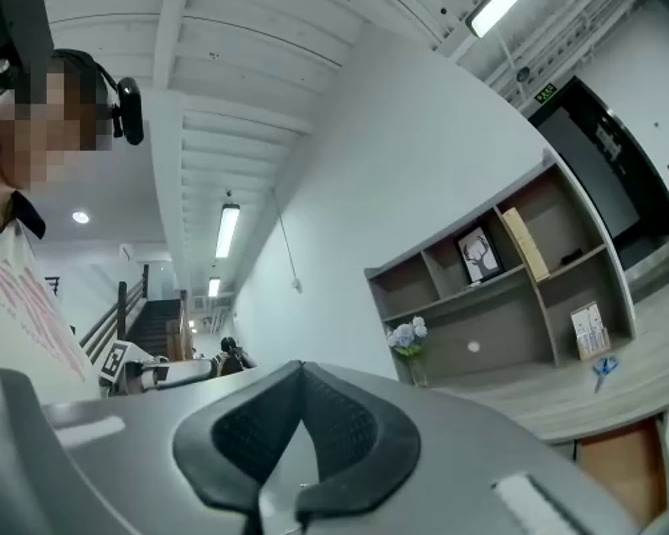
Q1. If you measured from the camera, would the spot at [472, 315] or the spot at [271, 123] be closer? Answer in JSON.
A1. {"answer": "spot at [472, 315]"}

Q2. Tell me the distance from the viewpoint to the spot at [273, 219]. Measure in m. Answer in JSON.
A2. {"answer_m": 2.35}

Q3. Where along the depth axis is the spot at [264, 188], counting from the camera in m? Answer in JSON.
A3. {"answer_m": 2.31}

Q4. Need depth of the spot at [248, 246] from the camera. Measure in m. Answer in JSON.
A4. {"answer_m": 3.28}

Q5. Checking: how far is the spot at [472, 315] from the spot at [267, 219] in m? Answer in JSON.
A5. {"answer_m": 2.43}

